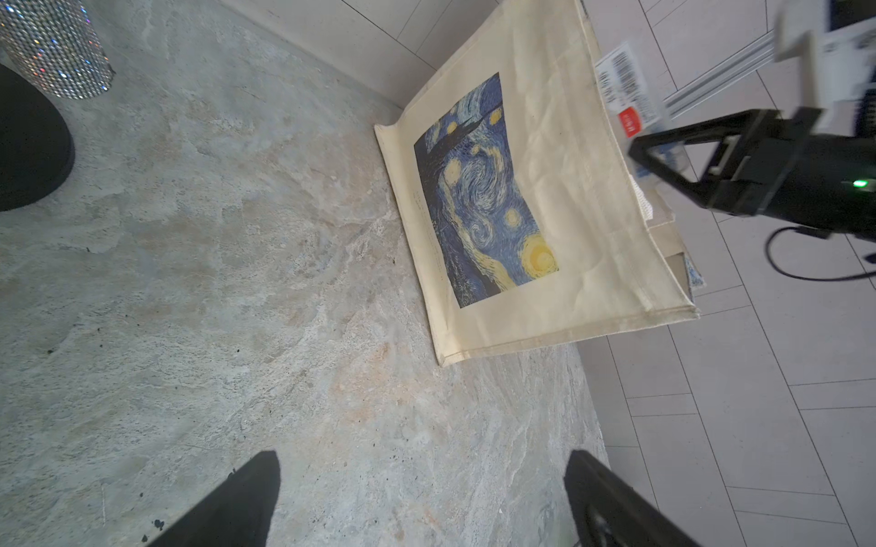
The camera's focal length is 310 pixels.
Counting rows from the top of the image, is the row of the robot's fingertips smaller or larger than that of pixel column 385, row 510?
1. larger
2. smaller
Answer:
2
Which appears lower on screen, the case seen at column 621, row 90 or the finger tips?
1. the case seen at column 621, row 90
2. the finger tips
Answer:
2
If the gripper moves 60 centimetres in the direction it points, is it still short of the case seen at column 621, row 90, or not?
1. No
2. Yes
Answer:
1
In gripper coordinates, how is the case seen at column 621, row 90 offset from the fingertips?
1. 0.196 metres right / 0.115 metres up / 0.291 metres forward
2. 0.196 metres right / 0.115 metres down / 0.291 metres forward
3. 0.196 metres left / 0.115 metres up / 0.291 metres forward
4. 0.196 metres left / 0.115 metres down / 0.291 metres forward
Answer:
1
